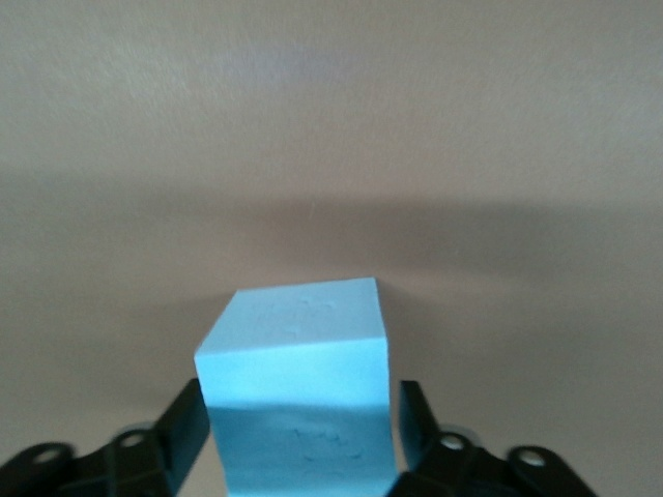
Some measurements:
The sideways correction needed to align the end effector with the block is 2 mm left.
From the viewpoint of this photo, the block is 125 mm away.
